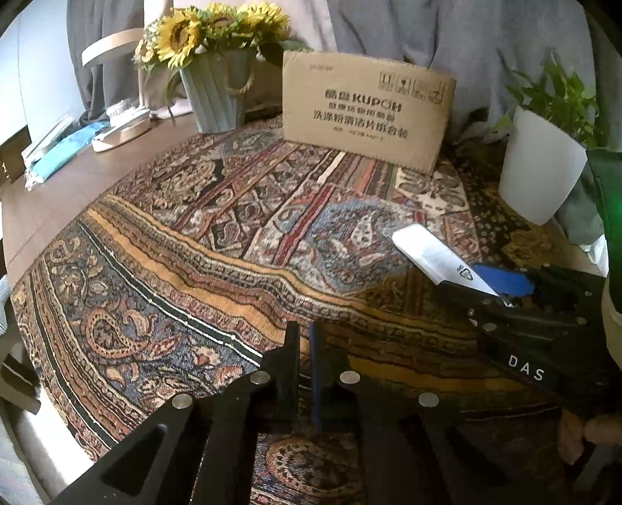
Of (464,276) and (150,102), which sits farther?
(150,102)

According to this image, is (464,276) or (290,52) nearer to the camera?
(464,276)

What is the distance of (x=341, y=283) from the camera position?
0.18m

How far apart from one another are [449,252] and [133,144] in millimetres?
600

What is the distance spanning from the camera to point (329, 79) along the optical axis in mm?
273

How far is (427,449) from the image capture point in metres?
0.04

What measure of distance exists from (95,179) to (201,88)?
9.56 inches

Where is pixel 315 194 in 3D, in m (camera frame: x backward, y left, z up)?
(-0.259, -0.005, 0.060)

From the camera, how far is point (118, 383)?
0.354 ft

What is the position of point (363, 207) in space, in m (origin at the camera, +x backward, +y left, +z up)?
(-0.246, -0.053, 0.045)

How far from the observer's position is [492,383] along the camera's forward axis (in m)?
0.12

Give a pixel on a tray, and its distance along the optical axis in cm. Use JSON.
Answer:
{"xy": [117, 129], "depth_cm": 40.2}

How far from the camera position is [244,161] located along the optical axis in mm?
316

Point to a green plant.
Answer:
[541, 170]

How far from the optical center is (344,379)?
0.227 feet

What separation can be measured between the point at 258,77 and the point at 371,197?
0.42 meters

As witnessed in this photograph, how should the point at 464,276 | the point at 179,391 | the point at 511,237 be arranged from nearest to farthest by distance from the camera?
the point at 179,391 → the point at 464,276 → the point at 511,237

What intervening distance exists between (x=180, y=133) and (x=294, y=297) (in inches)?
18.00

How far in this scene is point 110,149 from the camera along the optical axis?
42.2 centimetres
